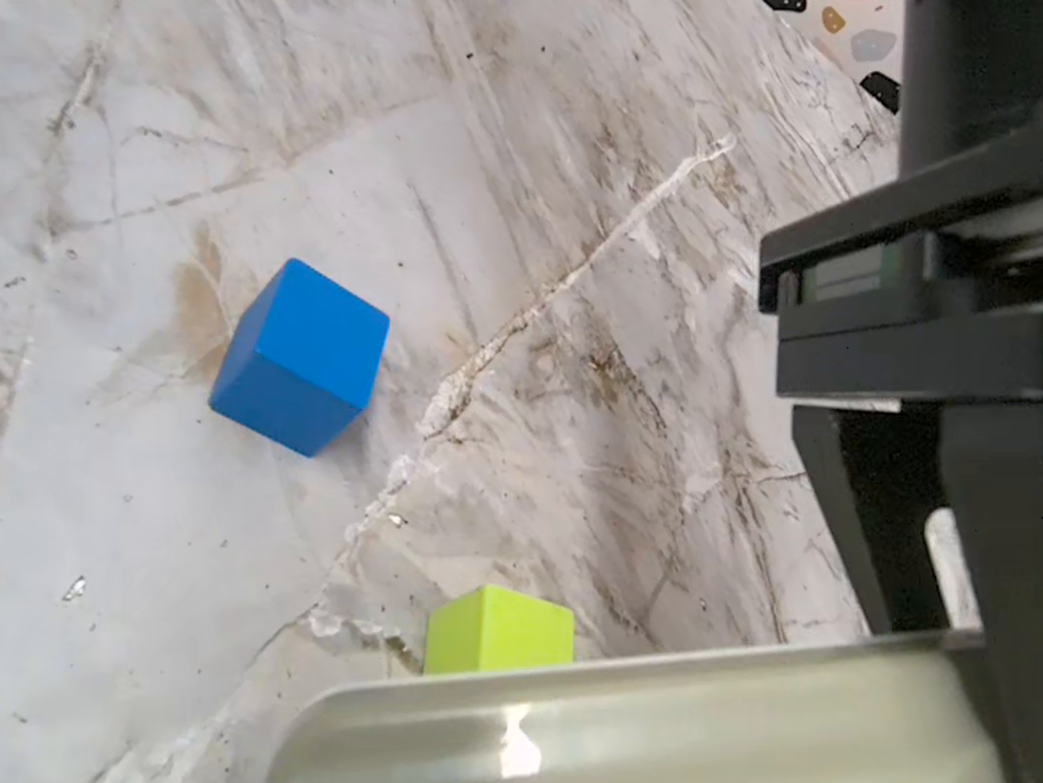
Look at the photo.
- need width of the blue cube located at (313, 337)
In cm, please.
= 3.4
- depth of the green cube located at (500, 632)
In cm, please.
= 22.7
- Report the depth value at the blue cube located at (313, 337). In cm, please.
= 22.1
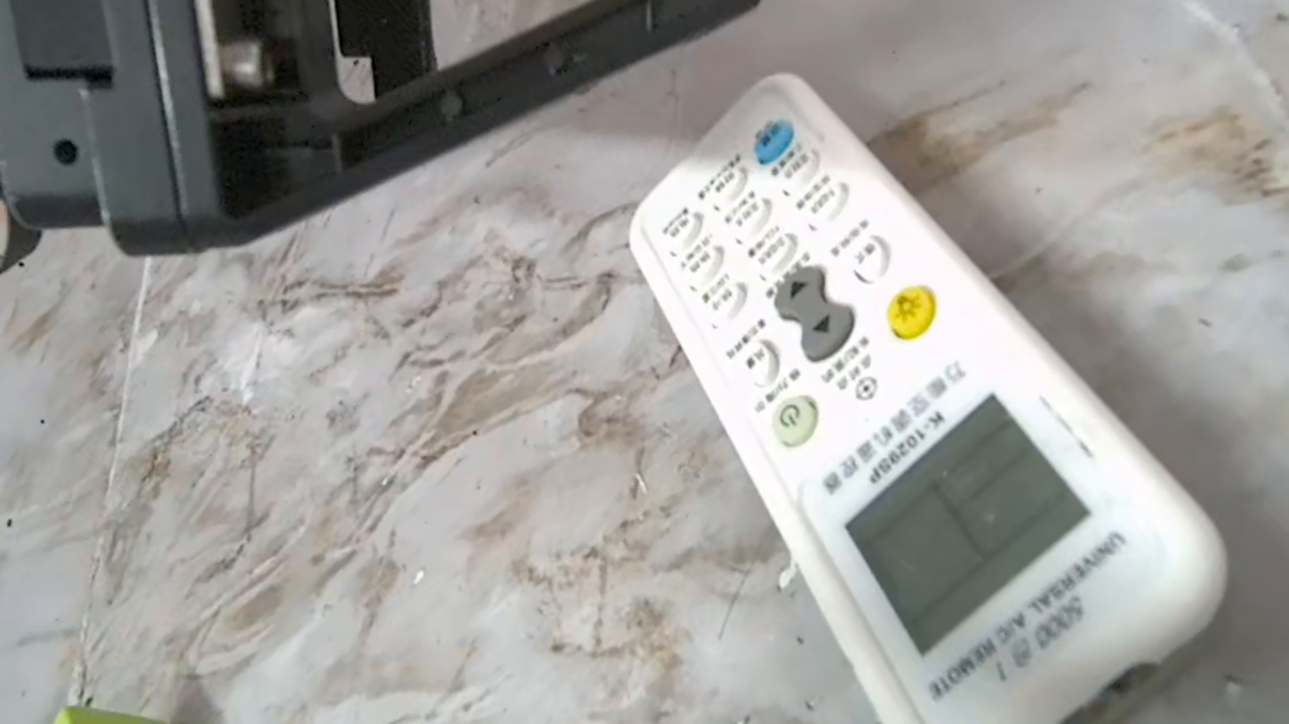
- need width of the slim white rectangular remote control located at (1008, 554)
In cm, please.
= 4.8
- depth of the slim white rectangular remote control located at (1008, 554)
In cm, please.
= 13.4
